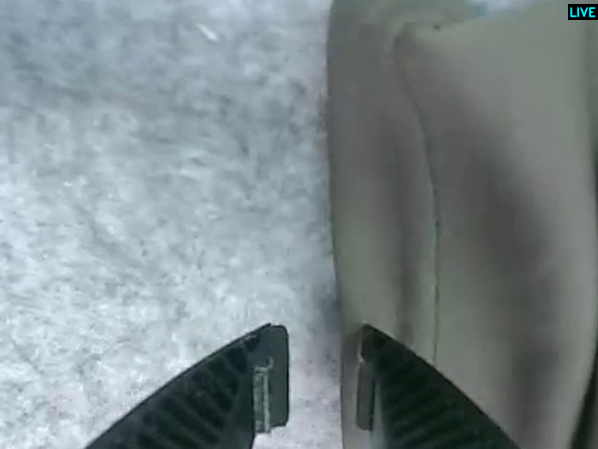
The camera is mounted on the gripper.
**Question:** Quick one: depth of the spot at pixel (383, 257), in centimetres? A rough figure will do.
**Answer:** ~12 cm

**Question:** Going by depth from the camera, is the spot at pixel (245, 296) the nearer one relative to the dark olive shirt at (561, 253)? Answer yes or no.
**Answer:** no

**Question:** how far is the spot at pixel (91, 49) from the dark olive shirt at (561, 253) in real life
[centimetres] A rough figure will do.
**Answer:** ~8 cm

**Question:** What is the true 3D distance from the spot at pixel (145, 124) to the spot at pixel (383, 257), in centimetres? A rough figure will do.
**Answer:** ~5 cm

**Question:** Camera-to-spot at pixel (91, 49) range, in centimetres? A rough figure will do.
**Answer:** ~11 cm

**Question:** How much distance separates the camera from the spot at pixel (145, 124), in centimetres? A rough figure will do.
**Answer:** ~12 cm

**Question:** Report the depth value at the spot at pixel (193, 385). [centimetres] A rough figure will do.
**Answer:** ~11 cm

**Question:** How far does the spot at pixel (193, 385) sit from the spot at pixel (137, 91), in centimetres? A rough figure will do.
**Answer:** ~5 cm

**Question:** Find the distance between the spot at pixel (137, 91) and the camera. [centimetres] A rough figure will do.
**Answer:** ~11 cm

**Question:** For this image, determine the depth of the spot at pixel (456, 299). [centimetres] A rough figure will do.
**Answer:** ~12 cm

